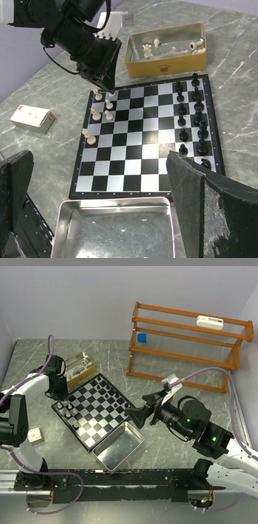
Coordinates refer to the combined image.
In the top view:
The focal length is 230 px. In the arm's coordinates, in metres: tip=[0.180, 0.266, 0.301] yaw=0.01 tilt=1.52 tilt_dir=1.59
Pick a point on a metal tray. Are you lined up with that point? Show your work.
Metal tray: at (111, 201)
Where the gripper would land if it went straight down: (160, 244)
Offset right in the picture ≈ -0.073 m
Offset up in the picture ≈ 0.070 m
Picture right, in the arm's axes = (cos(yaw), sin(yaw)) = (cos(0.01), sin(0.01)) = (1.000, 0.010)
Picture up, in the arm's axes = (-sin(yaw), cos(yaw)) = (-0.010, 1.000)
Move = offset right × picture right + offset up × picture up = -0.073 × (1.000, 0.010) + 0.070 × (-0.010, 1.000) = (-0.074, 0.069) m
New position = tip + move = (0.180, 0.266) + (-0.074, 0.069) = (0.106, 0.335) m
Distance to move = √((-0.074)² + 0.069²) = 0.101 m
Lined up (within 0.02 m)? 0.101 ≥ 0.02, so no
